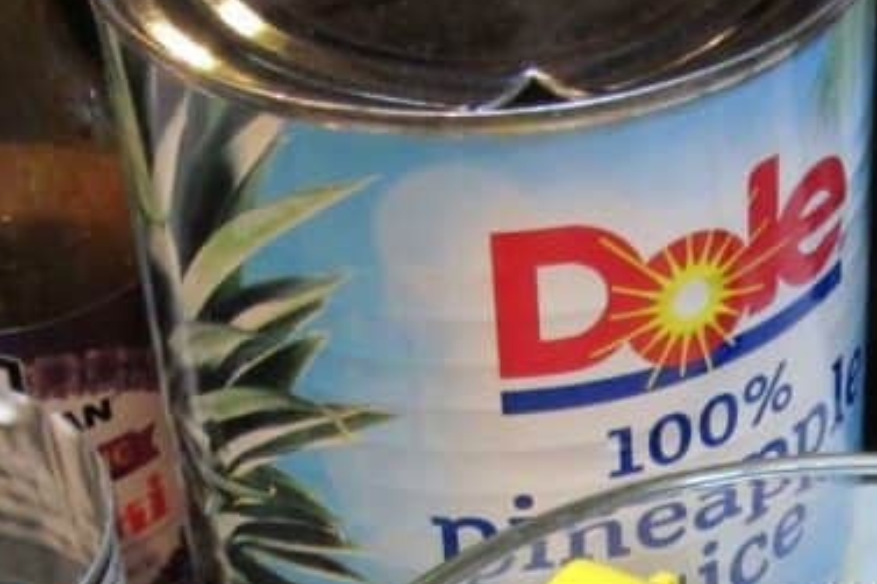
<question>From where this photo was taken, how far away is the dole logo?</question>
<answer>Around 57.3 cm.</answer>
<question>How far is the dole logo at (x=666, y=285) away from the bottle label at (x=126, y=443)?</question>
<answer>Around 12.8 cm.</answer>
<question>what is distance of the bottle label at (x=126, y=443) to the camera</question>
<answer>Around 65.5 cm.</answer>
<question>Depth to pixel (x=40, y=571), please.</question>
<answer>Around 62.9 cm.</answer>
